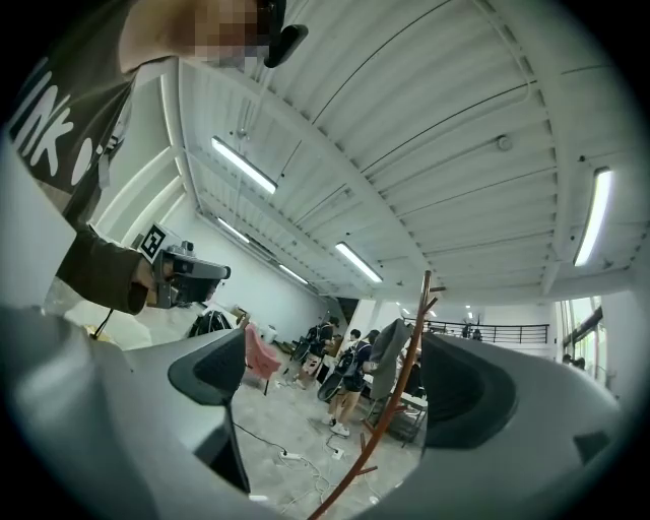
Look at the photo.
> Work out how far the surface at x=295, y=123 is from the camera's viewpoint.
1.21 m
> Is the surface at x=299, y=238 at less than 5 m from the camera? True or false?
true
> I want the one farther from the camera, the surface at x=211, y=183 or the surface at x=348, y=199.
the surface at x=211, y=183
